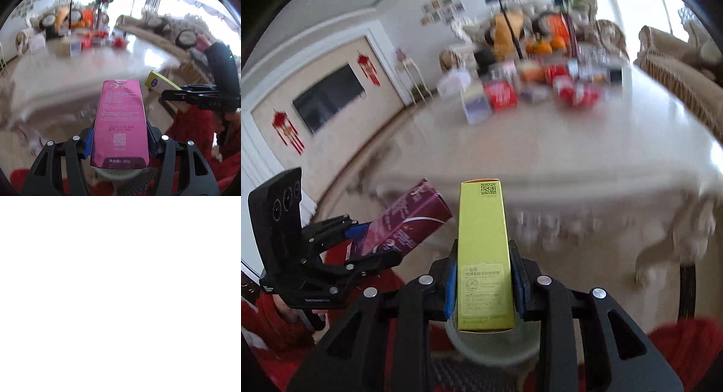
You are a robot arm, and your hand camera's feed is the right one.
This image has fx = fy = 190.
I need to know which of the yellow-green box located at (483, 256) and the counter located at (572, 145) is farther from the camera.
the counter
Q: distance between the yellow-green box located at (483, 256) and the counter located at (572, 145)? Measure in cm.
17.2 cm
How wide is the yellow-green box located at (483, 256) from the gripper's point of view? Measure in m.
0.027 m
